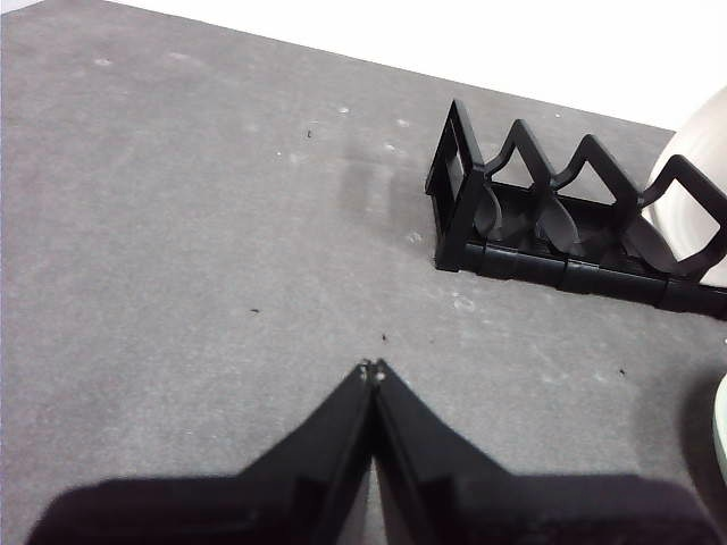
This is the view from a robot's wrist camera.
### Which is the closer of the two, pixel (443,518) or pixel (331,123)?
A. pixel (331,123)
B. pixel (443,518)
B. pixel (443,518)

### Tell me: pixel (557,271) or pixel (594,412), which is nearer the camera?
A. pixel (557,271)
B. pixel (594,412)
B. pixel (594,412)

### Any idea how far pixel (594,412) is from pixel (310,111)?
A. 11.7 centimeters
B. 21.1 centimeters
C. 38.1 centimeters
C. 38.1 centimeters

### How much distance separates the camera from pixel (218,343)?
A. 14.2 centimeters
B. 26.0 centimeters
B. 26.0 centimeters

### Tell me the distance from the camera to pixel (310,111).
A. 51.6 centimeters
B. 93.4 centimeters
C. 28.5 centimeters
D. 169.3 centimeters
A. 51.6 centimeters

